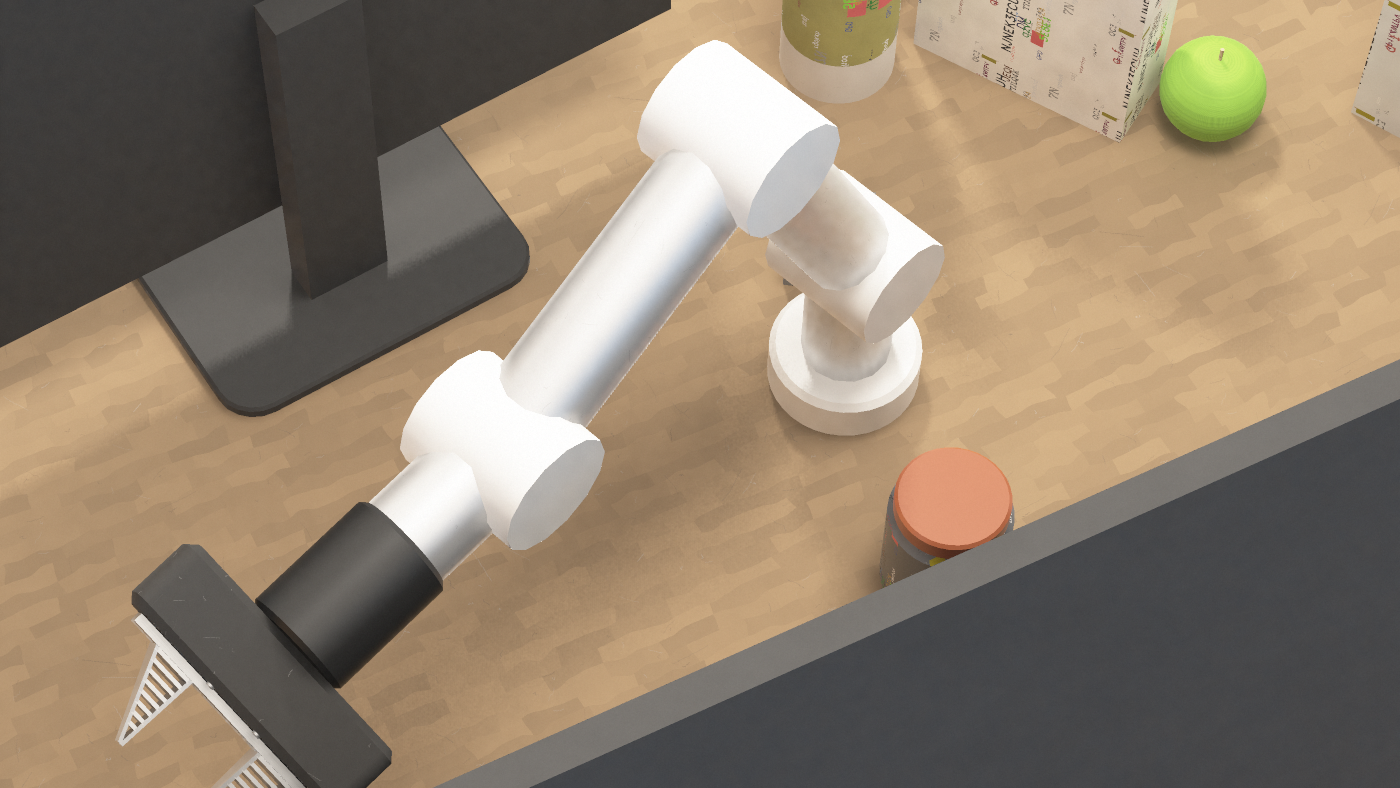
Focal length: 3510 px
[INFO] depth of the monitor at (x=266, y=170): 2.10 metres
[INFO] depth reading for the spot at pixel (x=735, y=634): 2.08 metres
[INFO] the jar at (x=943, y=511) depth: 2.02 metres
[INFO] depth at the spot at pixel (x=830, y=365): 2.12 metres
